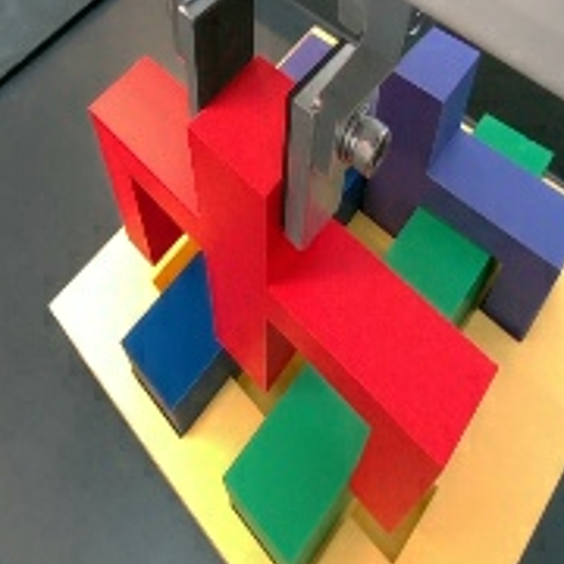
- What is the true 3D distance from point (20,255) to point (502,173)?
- ~0.311 m
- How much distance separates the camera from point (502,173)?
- ~0.232 m
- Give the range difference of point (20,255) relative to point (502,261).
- ~0.110 m
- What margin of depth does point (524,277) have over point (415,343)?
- ~0.071 m
